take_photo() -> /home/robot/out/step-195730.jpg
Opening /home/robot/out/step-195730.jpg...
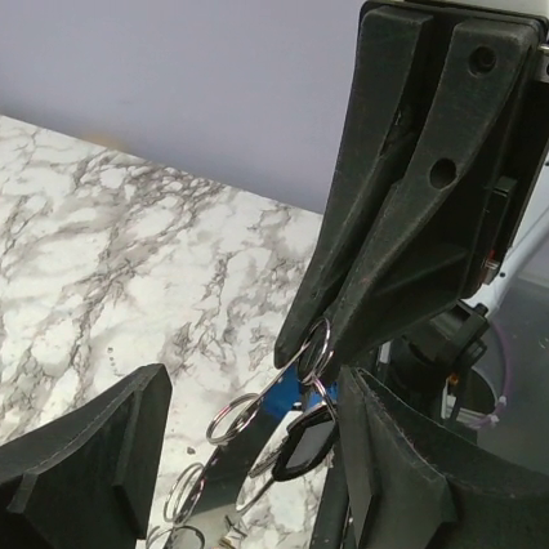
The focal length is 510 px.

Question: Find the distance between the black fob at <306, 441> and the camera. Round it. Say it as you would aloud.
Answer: eighteen centimetres

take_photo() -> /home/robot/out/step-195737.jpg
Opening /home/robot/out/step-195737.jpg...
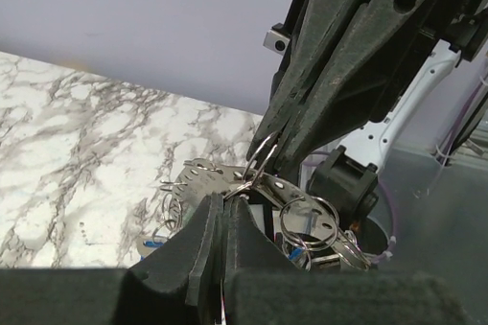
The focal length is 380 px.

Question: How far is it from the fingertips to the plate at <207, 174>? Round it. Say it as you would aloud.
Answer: two centimetres

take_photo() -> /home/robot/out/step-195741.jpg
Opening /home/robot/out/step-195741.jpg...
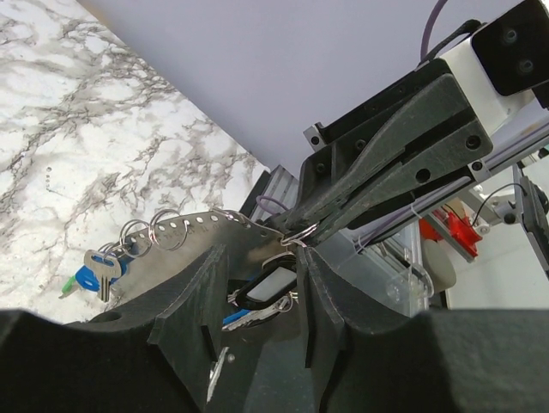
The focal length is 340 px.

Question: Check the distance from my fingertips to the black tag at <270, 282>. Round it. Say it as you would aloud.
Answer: three centimetres

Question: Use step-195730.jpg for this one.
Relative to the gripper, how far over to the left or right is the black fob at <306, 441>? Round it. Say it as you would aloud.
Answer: two centimetres right

